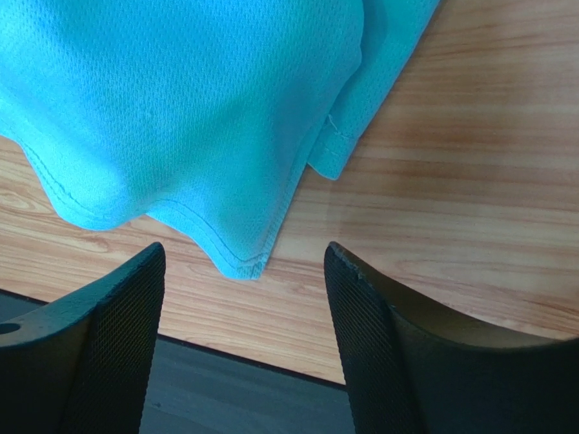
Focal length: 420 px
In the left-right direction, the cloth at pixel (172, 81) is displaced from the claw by 0.8 inches to the left.
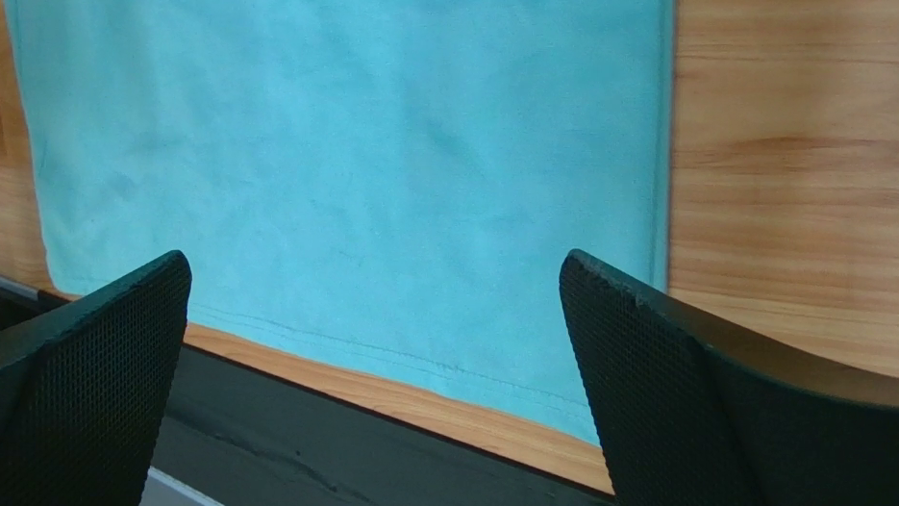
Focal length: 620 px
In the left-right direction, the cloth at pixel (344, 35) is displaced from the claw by 0.7 inches to the left.
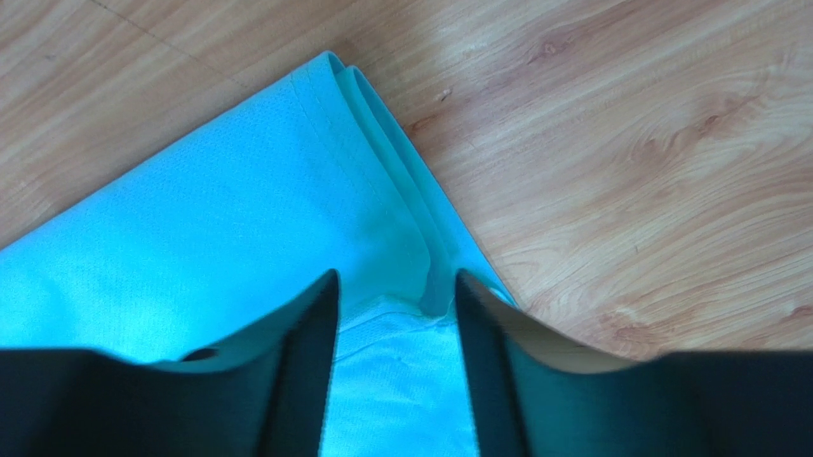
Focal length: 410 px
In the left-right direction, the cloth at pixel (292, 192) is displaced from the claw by 1.6 inches to the left.
